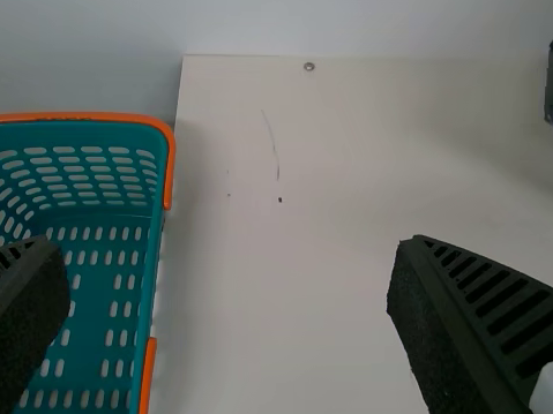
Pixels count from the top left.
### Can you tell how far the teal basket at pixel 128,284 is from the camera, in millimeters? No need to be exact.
Roughly 593 mm from the viewpoint.

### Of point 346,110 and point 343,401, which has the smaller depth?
Looks like point 343,401.

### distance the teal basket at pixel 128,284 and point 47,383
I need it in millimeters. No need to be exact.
Around 149 mm, point to point.

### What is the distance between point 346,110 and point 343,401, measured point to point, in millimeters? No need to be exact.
About 341 mm, straight-line.

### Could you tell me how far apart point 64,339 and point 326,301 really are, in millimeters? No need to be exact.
Around 334 mm, point to point.

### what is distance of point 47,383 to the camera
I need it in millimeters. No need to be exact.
It's roughly 514 mm from the lens.

